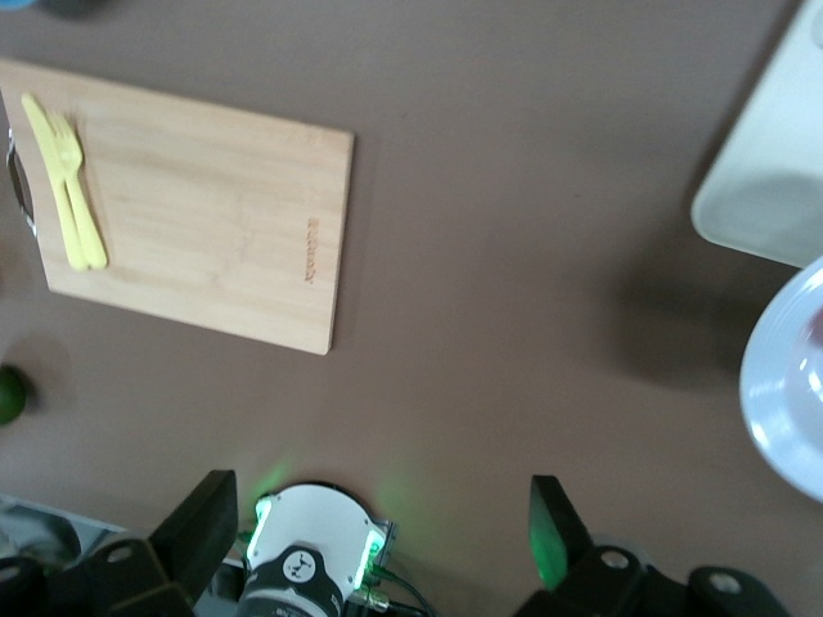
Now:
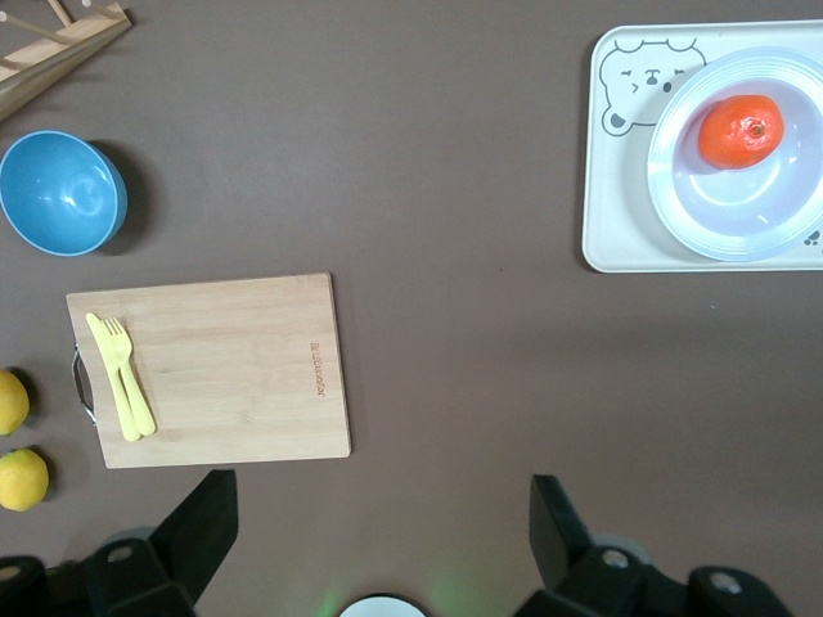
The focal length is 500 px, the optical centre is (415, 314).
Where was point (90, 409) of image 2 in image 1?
[30, 216]
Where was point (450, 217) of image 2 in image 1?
[537, 105]
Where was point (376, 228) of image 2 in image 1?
[431, 89]
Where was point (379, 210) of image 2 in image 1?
[443, 64]
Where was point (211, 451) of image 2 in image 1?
[170, 305]
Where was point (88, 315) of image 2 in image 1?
[24, 98]
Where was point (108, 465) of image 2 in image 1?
[50, 286]
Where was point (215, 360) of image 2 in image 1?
[186, 204]
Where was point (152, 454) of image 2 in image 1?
[101, 288]
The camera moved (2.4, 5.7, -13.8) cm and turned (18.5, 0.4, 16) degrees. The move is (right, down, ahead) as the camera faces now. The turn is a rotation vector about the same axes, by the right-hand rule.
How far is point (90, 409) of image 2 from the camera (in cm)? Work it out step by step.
Match in image 1: (30, 216)
Lens distortion: small
Without the rotation = (30, 216) rotated by (-18.5, -0.4, -16) degrees = (25, 491)
Disparity in y = 491 - 409 = 82 px
Pixels from centre = 491 - 314 = 177 px
Depth = (focal length · move down - pixels from centre · move ahead) / disparity = (500 · 5.7 - 177 · (-13.8)) / 82 = (2850 - (-2442.6)) / 82 = 5292.6 / 82 = 64.5 cm
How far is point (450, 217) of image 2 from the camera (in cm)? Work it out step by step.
Match in image 1: (537, 105)
Lens distortion: small
Without the rotation = (537, 105) rotated by (-18.5, -0.4, -16) degrees = (488, 253)
Disparity in x = 488 - 450 = 38 px
Pixels from centre = 488 - 415 = 73 px
Depth = (focal length · move right - pixels from centre · move ahead) / disparity = (500 · 2.4 - 73 · (-13.8)) / 38 = (1200 - (-1007.4)) / 38 = 2207.4 / 38 = 58.1 cm
